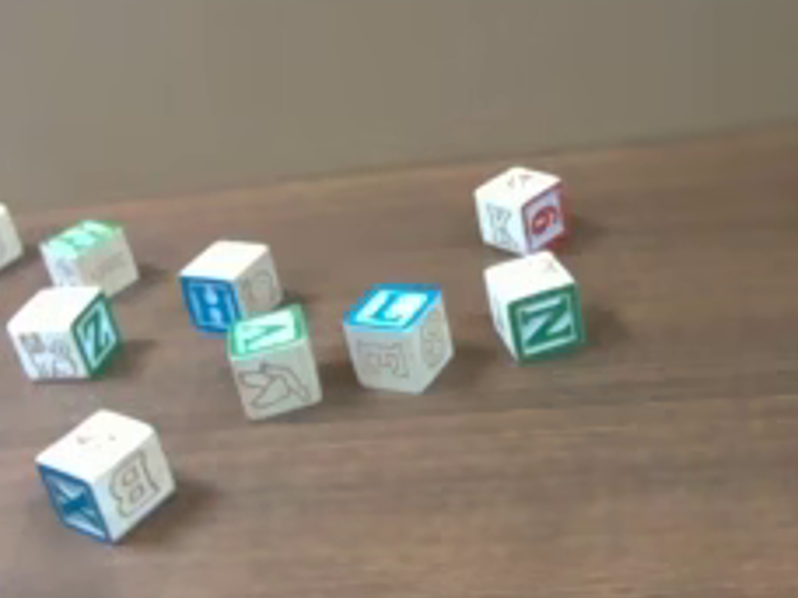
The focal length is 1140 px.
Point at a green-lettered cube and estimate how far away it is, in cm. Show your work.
Location: (267, 340)
Edge pixels: (261, 317), (288, 411)
Size in pixels = sqrt((288 - 261)^2 + (411 - 317)^2) = 98 px
Physical size: about 3.9 cm
Depth = focal length * physical size / size in pixels = 1140 * 3.9 / 98 = 45.4 cm
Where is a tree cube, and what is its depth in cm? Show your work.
Location: (533, 288)
Edge pixels: (524, 261), (548, 356)
Size in pixels = sqrt((548 - 524)^2 + (356 - 261)^2) = 98 px
Physical size: about 3.9 cm
Depth = focal length * physical size / size in pixels = 1140 * 3.9 / 98 = 45.4 cm
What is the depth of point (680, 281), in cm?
49.3
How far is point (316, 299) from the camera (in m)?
0.53
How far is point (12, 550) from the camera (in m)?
0.40
